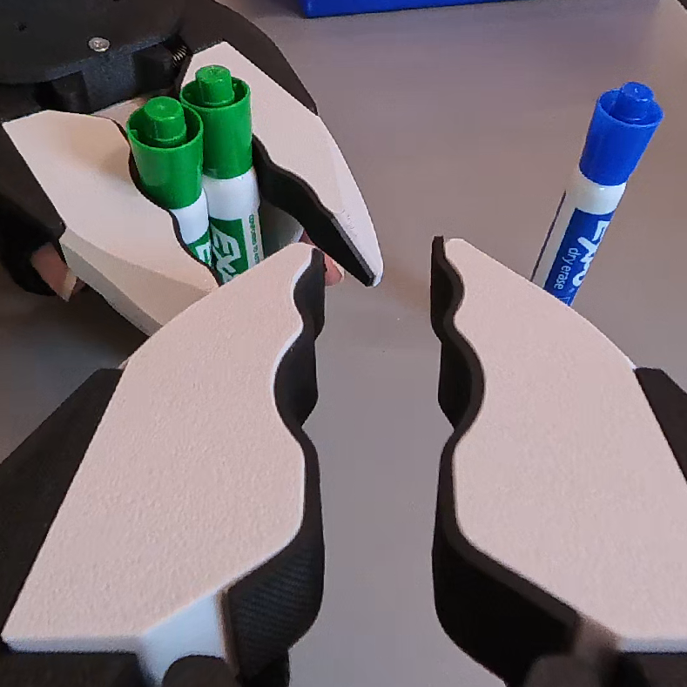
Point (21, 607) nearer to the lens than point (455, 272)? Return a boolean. True
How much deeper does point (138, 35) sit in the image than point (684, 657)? 14.6 cm
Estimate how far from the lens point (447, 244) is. 12.3 cm
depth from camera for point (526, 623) 6.9 cm
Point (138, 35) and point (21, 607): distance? 18.5 cm
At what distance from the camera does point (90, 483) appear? 8.1 cm
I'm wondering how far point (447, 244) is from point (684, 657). 7.6 cm
